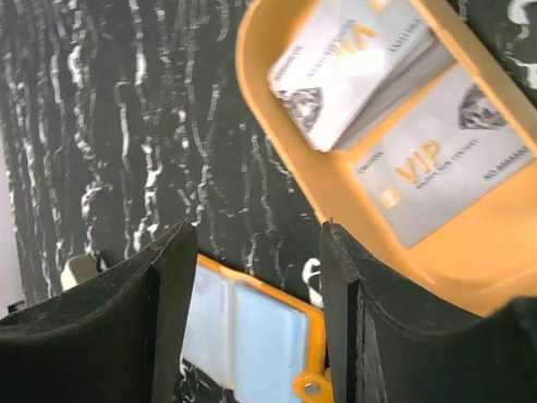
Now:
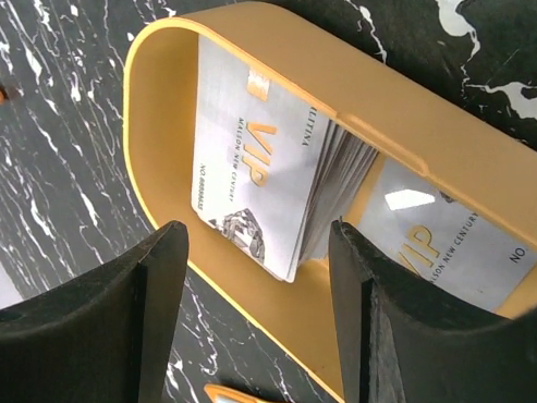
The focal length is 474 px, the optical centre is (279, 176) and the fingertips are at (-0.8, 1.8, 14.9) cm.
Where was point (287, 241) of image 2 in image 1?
[338, 119]
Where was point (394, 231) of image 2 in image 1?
[412, 141]
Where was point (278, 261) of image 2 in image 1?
[322, 134]
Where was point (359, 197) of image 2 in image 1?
[404, 106]
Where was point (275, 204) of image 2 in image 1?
[344, 88]
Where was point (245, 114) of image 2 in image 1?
[356, 18]
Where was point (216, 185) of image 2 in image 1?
[301, 64]
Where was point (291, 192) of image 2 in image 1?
[361, 82]
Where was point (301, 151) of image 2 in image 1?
[385, 55]
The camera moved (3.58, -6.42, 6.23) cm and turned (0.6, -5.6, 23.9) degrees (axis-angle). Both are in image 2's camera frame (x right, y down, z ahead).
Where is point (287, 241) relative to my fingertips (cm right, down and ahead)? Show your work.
Same point in image 1: (338, 119)
Lens distortion: small
With the camera's turn undone = (338, 119) rotated by (-0.6, 5.6, -23.9) degrees = (357, 94)
Disparity in y = 94 − 241 = -147 px
Pixels from centre = 94 − 176 = -82 px
Depth = (focal length × move down − pixels from centre × move ahead) ÷ disparity = (474 × (-6.42) − (-82) × 6.23) ÷ (-147) = (-3043.08 − (-510.86)) ÷ (-147) = -2532.22 ÷ (-147) = 17.2 cm
Right of the camera = (x − centre x) × depth ÷ focal length = (287 − 279) × 17.2 ÷ 474 = 0.3 cm
Down from the camera = (y − centre y) × depth ÷ focal length = (241 − 176) × 17.2 ÷ 474 = 2.4 cm
From the fingertips = (right, down, depth) − fingertips = (0.3, 2.4, 17.2) − (-0.8, 1.8, 14.9) = (1.1, 0.6, 2.3) cm
If I closed now, would that point be between the fingertips? no
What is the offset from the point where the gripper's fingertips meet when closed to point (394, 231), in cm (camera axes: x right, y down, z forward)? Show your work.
Same point in image 1: (412, 141)
Lens distortion: small
With the camera's turn undone = (412, 141) rotated by (-0.6, 5.6, -23.9) degrees = (436, 83)
Disparity in y = 83 − 231 = -148 px
Pixels from centre = 83 − 176 = -93 px
Depth = (focal length × move down − pixels from centre × move ahead) ÷ disparity = (474 × (-6.42) − (-93) × 6.23) ÷ (-148) = (-3043.08 − (-579.39)) ÷ (-148) = -2463.69 ÷ (-148) = 16.6 cm
Right of the camera = (x − centre x) × depth ÷ focal length = (394 − 279) × 16.6 ÷ 474 = 4.0 cm
Down from the camera = (y − centre y) × depth ÷ focal length = (231 − 176) × 16.6 ÷ 474 = 1.9 cm
From the fingertips = (right, down, depth) − fingertips = (4.0, 1.9, 16.6) − (-0.8, 1.8, 14.9) = (4.8, 0.1, 1.7) cm
If I closed now, would that point be between the fingertips? maybe
